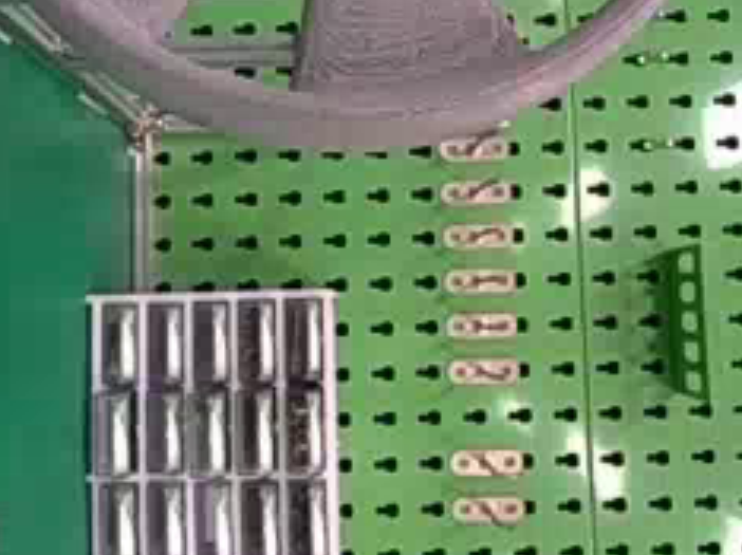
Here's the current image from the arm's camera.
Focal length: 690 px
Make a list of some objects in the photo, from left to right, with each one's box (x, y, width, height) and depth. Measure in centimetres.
silver metal part: [438, 133, 76, 29], 77.9 cm
silver metal part: [441, 178, 76, 28], 77.5 cm
silver metal part: [444, 270, 76, 25], 76.8 cm
silver metal part: [444, 225, 76, 26], 77.3 cm
silver metal part: [447, 314, 73, 25], 76.5 cm
silver metal part: [450, 358, 70, 29], 75.9 cm
silver metal part: [450, 450, 80, 29], 75.2 cm
silver metal part: [453, 498, 73, 28], 74.8 cm

